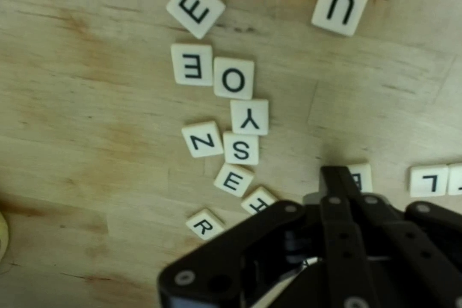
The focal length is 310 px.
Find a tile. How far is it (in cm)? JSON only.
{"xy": [234, 69], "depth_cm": 14.5}
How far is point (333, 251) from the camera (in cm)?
8.9
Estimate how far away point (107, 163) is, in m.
0.19
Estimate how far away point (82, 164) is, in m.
0.19
